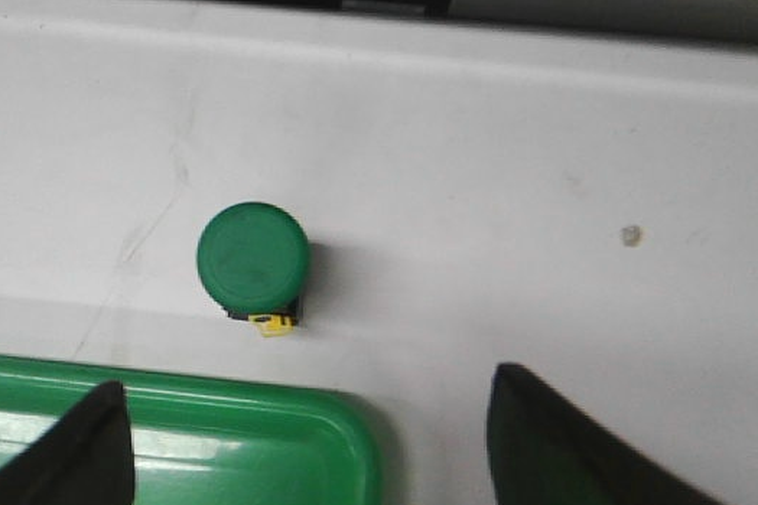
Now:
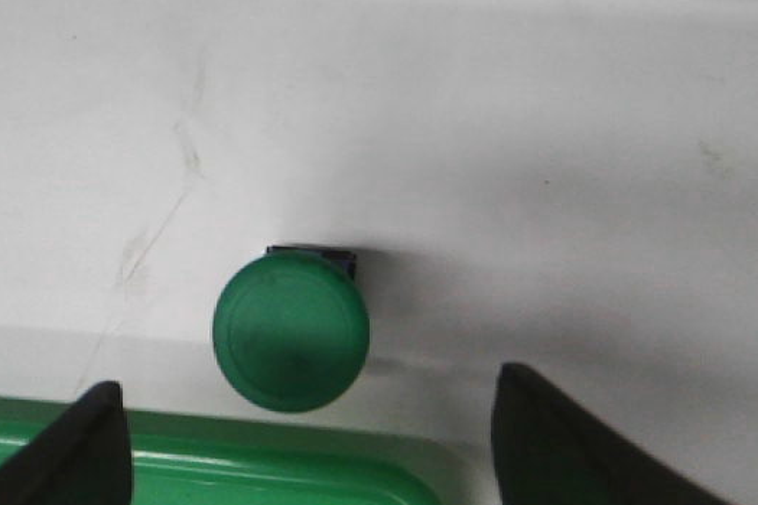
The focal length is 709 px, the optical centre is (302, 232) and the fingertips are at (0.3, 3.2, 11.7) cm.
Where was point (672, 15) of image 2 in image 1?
[539, 82]
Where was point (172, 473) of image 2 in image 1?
[153, 403]
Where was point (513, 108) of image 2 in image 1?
[427, 144]
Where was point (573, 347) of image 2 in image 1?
[474, 321]
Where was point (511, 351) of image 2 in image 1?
[428, 323]
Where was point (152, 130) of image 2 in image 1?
[152, 151]
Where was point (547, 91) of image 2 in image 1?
[452, 132]
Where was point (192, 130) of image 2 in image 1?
[184, 152]
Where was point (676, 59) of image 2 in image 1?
[543, 113]
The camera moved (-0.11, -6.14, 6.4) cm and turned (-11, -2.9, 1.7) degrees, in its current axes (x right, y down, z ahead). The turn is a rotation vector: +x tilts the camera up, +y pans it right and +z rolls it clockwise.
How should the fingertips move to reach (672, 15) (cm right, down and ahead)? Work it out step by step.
Match in image 1: (539, 82)
Lens distortion: small
Without the rotation = (539, 82) rotated by (11, 2.9, -1.7) degrees = (589, -81)
Disparity in y = -81 − 15 = -96 px
Pixels from centre = -81 − 232 = -313 px
Depth = (focal length × move down − pixels from centre × move ahead) ÷ disparity = (709 × (-6.14) − (-313) × 6.4) ÷ (-96) = (-4353.26 − (-2003.2)) ÷ (-96) = -2350.06 ÷ (-96) = 24.5 cm
Right of the camera ≈ 12.6 cm
Down from the camera ≈ -7.4 cm
From the fingertips = (right, down, depth) − fingertips = (12.6, -7.4, 24.5) − (0.3, 3.2, 11.7) = (12.3, -10.6, 12.8) cm
Between the fingers? no
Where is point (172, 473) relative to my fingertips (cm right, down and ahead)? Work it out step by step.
Match in image 1: (153, 403)
Lens distortion: small
Without the rotation = (153, 403) rotated by (11, 2.9, -1.7) degrees = (197, 266)
Disparity in y = 266 − 473 = -207 px
Pixels from centre = 266 − 232 = 34 px
Depth = (focal length × move down − pixels from centre × move ahead) ÷ disparity = (709 × (-6.14) − 34 × 6.4) ÷ (-207) = (-4353.26 − 217.6) ÷ (-207) = -4570.86 ÷ (-207) = 22.1 cm
Right of the camera = (x − centre x) × depth ÷ focal length = (172 − 302) × 22.1 ÷ 709 = -4.1 cm
Down from the camera = (y − centre y) × depth ÷ focal length = (473 − 232) × 22.1 ÷ 709 = 7.5 cm
From the fingertips = (right, down, depth) − fingertips = (-4.1, 7.5, 22.1) − (0.3, 3.2, 11.7) = (-4.4, 4.3, 10.4) cm
Between the fingers? no
